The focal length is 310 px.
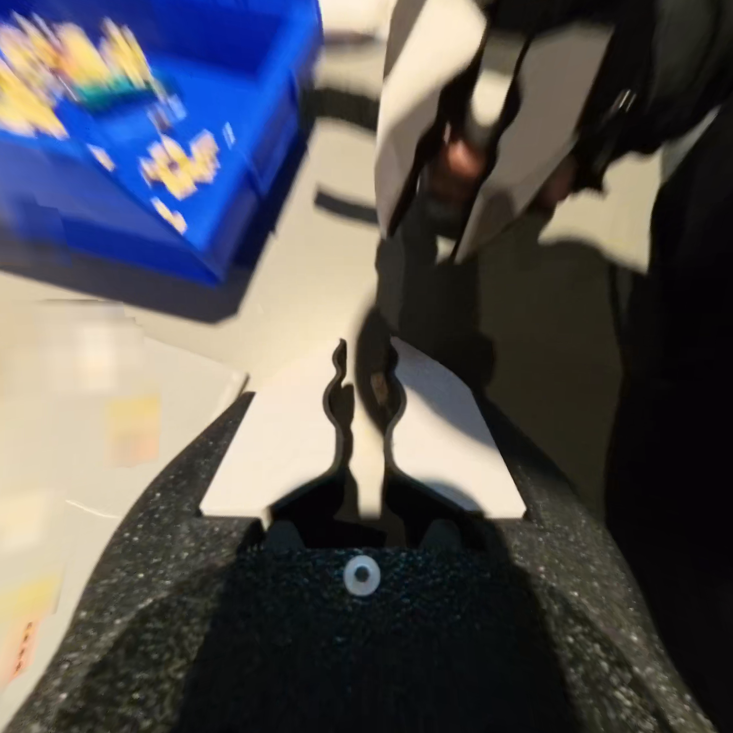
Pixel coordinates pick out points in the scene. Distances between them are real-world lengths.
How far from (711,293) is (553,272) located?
0.259 ft

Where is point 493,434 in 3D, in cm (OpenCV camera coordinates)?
(3.3, 1.8, 8.0)

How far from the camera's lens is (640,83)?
0.605 feet

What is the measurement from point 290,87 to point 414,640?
26.9 cm

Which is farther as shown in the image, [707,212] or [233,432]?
[707,212]

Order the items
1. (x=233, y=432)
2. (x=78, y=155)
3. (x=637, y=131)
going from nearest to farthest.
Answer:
(x=233, y=432) < (x=78, y=155) < (x=637, y=131)

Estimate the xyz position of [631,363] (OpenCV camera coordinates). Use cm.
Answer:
(16.8, -0.2, 19.6)

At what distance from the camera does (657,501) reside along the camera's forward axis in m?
0.166

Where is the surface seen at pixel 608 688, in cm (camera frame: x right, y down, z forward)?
(3.1, 4.1, 3.9)

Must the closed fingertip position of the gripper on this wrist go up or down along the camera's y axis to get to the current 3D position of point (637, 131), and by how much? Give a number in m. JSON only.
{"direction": "up", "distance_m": 0.151}

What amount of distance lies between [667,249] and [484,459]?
0.250 m

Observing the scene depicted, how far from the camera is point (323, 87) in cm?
16.1

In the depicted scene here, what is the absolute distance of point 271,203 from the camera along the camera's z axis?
0.736ft

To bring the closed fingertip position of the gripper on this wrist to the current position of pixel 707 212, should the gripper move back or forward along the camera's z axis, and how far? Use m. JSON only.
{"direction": "forward", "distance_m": 0.041}

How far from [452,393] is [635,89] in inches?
9.43

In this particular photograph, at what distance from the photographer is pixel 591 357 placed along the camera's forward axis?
19.6 centimetres

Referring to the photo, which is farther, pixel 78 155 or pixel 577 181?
pixel 577 181

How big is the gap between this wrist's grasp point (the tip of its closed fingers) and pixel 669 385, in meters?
0.189

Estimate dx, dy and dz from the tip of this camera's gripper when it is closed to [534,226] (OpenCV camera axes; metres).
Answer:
(0.124, -0.092, 0.083)

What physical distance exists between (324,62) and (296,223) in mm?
173

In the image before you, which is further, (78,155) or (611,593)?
(78,155)

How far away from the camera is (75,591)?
0.147 metres

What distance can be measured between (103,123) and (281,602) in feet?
1.142

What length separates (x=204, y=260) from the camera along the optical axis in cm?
15.6

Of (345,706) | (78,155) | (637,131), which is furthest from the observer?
(637,131)

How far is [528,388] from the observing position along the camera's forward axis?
189 millimetres

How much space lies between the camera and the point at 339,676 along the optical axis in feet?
0.130
